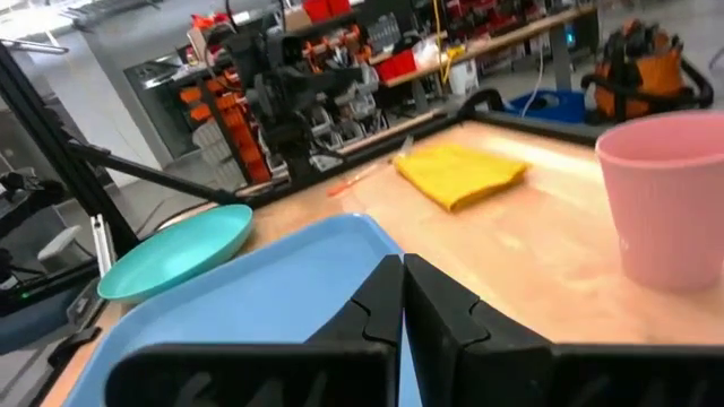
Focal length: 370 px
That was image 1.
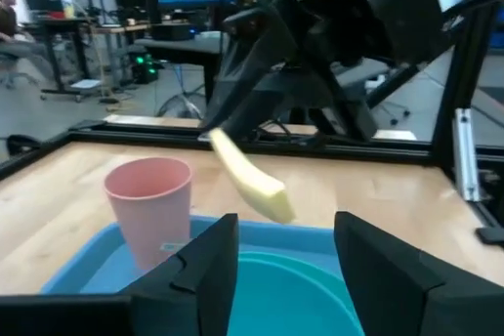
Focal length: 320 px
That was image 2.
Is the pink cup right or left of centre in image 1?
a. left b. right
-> b
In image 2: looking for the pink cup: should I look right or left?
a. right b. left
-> b
